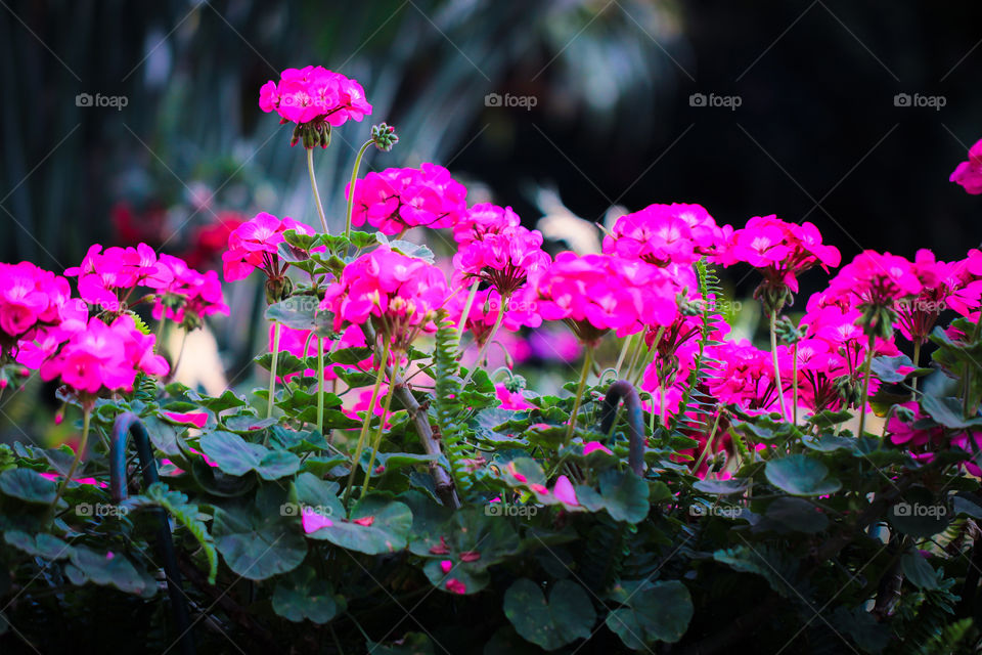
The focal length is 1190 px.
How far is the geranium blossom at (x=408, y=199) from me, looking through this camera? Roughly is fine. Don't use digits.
One hundred five centimetres.
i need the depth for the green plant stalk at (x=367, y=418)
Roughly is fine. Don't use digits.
Ninety-one centimetres.
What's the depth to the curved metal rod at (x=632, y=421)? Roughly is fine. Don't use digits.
Eighty-eight centimetres.
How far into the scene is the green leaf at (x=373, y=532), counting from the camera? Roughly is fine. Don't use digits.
Eighty-five centimetres.
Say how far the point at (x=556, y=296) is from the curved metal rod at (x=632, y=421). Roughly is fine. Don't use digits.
Eleven centimetres.
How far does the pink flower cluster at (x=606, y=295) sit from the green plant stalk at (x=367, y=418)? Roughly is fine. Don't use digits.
Twenty-one centimetres.
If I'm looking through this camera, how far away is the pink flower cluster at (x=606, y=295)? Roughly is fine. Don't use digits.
Eighty-six centimetres.
